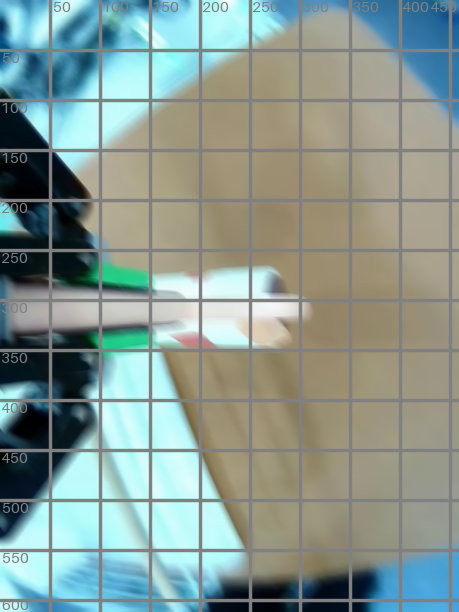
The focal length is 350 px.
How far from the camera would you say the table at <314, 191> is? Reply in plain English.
I'd estimate 30.2 cm.

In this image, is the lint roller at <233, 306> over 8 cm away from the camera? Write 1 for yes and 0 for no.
1

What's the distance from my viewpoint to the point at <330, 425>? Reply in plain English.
It's 29.5 cm away.

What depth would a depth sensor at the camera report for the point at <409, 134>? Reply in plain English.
It's about 26.1 cm away.

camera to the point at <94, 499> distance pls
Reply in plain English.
I'd say 42.0 cm.

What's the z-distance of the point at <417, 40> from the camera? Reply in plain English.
88.3 cm.

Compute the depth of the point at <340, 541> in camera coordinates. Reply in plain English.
The point at <340, 541> sits about 28.2 cm away.

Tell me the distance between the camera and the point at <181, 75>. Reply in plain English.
Roughly 42.7 cm from the viewpoint.

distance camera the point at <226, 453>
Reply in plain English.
About 34.0 cm from the camera.

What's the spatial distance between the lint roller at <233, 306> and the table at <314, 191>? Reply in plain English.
18.9 cm or so.

